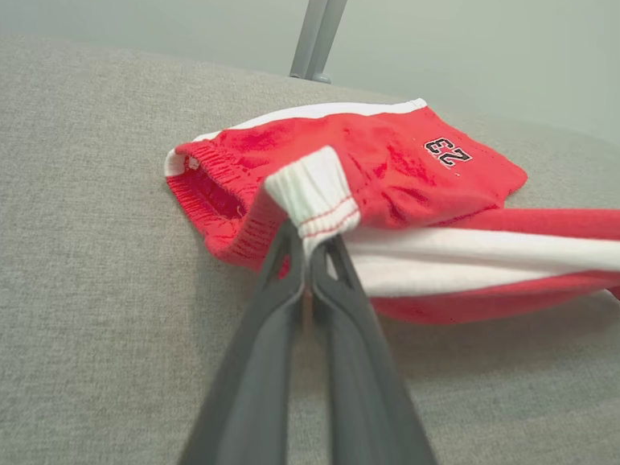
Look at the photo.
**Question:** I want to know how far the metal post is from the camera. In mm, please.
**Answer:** 643

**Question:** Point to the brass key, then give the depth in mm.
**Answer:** no brass key visible

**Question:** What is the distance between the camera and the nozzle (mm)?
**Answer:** not in frame

